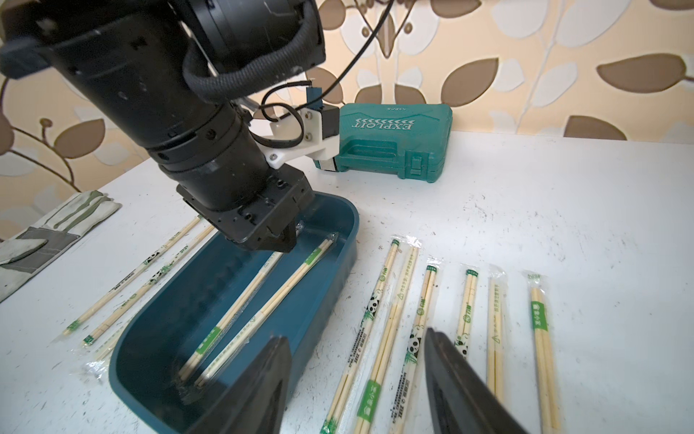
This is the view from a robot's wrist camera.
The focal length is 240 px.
- Left or right: which way must the jaws travel to line up with the green tool case @ (394, 139)? Answer in a sentence.
- For the green tool case @ (394, 139), it's right.
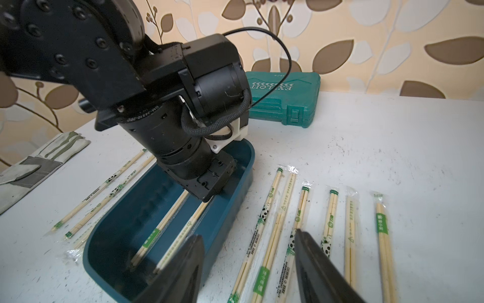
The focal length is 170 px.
- Left or right: which way must the jaws travel to line up with the green tool case @ (288, 106)? Answer in a sentence.
- For the green tool case @ (288, 106), it's right.
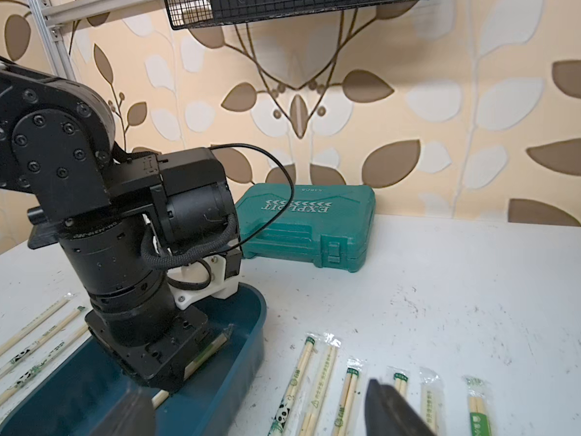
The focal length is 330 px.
- Left or right: which way must the jaws travel to line up with the smooth plastic tray @ (61, 411)? Answer in a sentence.
- For the smooth plastic tray @ (61, 411), it's left.
